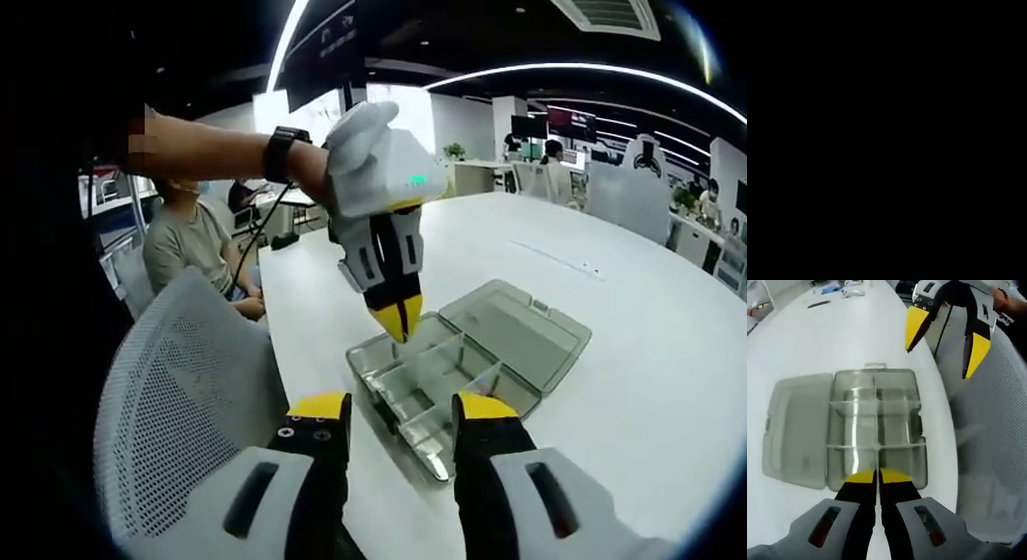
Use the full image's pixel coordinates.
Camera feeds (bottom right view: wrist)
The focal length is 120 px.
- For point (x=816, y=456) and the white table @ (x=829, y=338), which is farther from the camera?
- the white table @ (x=829, y=338)
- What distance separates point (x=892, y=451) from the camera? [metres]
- 0.182 m
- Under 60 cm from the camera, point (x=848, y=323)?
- yep
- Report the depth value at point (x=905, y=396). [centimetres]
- 19.9 cm
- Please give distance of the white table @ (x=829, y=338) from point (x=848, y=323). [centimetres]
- 8.4 cm
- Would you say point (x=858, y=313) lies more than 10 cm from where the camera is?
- yep
